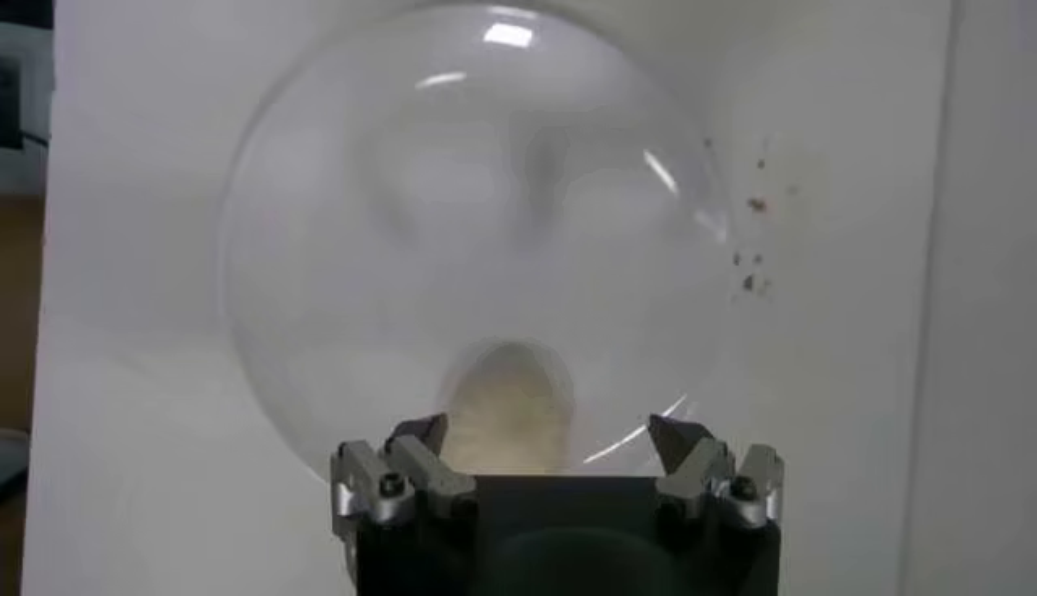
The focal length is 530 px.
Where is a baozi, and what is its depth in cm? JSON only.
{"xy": [509, 405], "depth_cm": 34.6}
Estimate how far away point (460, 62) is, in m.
0.321
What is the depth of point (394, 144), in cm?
32.3
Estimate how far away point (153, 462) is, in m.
0.314
